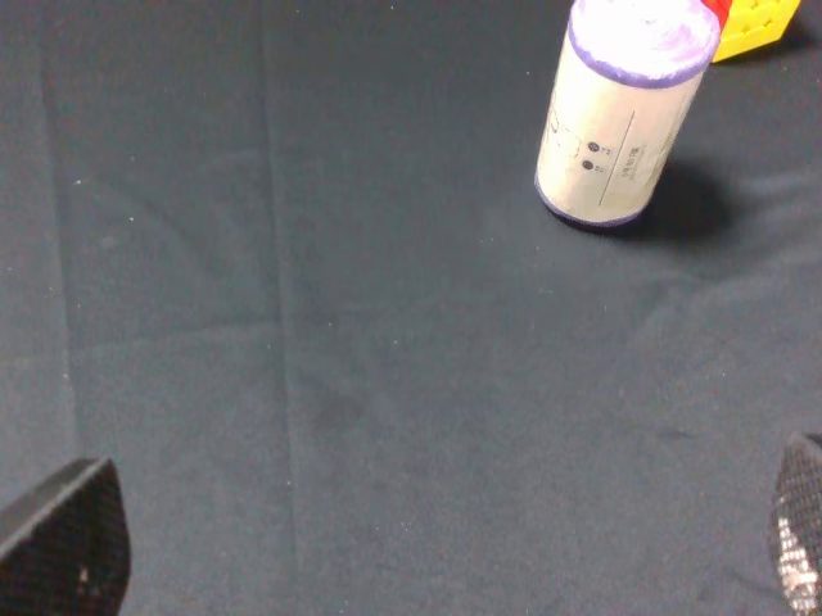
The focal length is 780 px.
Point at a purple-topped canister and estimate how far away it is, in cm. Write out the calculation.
Pixel: (635, 58)
Edges: (552, 91), (682, 121)
Size in pixels = √((682 - 552)² + (121 - 91)²) = 133 px
Real size ≈ 6.2 cm
Distance from the camera = focal length · real size / size in pixels = 780 · 6.2 / 133 = 36.4 cm
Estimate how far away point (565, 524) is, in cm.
34.8
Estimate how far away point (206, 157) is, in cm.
45.4
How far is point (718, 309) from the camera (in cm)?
40.6
